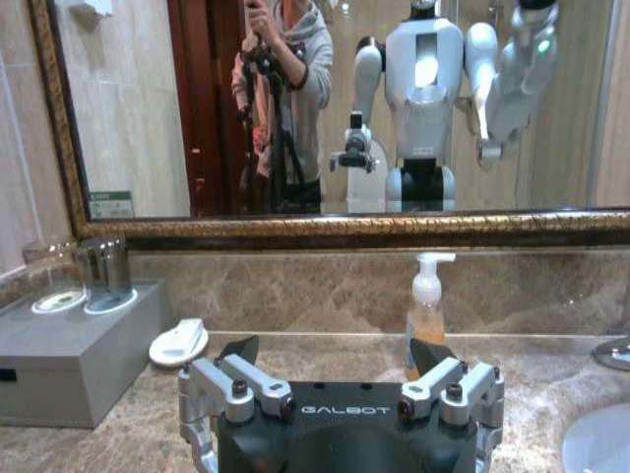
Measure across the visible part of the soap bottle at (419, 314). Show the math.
Real size ≈ 4.6 cm
Edge pixels: (407, 313), (443, 318)
Apparent size = √((443 - 407)² + (318 - 313)²) = 36 px
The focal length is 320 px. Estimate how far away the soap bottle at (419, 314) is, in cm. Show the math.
Distance = focal length · real size / apparent size = 320 · 4.6 / 36 = 40.9 cm
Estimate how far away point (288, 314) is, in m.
0.531
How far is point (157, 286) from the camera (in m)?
0.526
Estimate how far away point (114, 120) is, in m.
0.747
